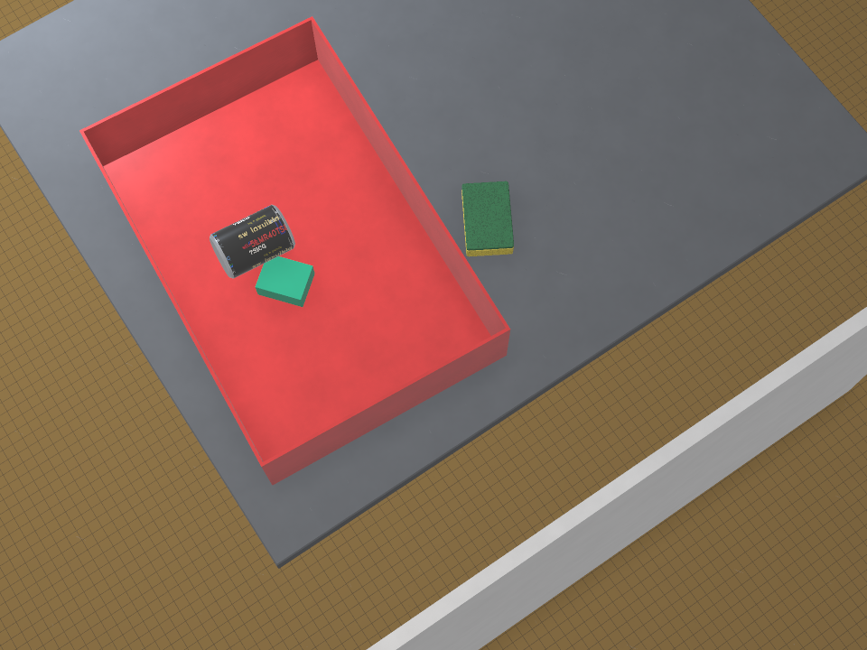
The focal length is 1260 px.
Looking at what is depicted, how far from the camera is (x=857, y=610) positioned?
248.7 cm

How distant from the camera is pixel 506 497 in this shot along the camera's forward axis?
256.6 centimetres

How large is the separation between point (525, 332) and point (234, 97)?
61.2 cm

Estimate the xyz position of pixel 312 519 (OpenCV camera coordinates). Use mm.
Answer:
(-175, 282, 1834)

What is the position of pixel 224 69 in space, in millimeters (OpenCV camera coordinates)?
(-326, -397, 1969)

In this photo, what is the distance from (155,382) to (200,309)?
0.761 meters

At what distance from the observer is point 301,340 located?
1923 mm

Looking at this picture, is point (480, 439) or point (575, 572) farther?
point (480, 439)

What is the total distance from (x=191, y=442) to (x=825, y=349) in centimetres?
140.8

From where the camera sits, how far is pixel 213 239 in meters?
1.869

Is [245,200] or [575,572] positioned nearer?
[245,200]

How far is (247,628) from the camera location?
8.145ft

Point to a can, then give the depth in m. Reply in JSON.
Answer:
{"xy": [252, 241], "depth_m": 1.867}

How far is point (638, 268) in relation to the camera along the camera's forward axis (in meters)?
1.962

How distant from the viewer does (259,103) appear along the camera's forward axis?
205.9 centimetres

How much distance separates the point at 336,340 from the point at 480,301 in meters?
0.233

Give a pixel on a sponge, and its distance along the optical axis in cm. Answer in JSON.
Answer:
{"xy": [487, 218], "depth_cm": 195.8}

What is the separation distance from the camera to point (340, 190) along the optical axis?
6.581ft

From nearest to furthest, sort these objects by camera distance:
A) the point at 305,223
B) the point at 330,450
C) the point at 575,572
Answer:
the point at 330,450, the point at 305,223, the point at 575,572
